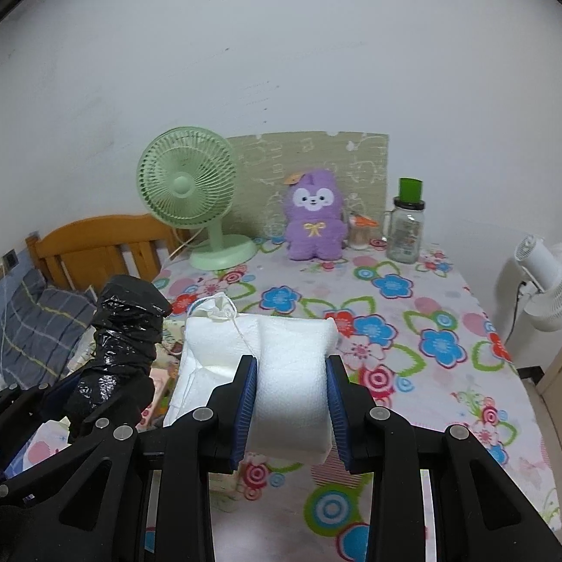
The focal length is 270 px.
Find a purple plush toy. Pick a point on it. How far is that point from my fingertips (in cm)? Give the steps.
Where the fingertips would meet: at (292, 369), depth ~ 12.9 cm
Purple plush toy: at (317, 231), depth ~ 56.3 cm
Forward = object depth - fingertip depth = 56.3 - 12.9 = 43.4 cm
Right of the fingertips ~ 5.8 cm
Down from the fingertips ~ -17.8 cm
Distance = sqrt(forward**2 + right**2 + down**2) = sqrt(43.4**2 + 5.8**2 + (-17.8)**2) = 47.3 cm
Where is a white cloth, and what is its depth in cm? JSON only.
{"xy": [291, 420], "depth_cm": 10.7}
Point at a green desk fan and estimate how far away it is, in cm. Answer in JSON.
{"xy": [187, 170], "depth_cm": 42.6}
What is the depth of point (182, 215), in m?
0.484
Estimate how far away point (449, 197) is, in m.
0.591
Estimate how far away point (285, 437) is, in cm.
10.7
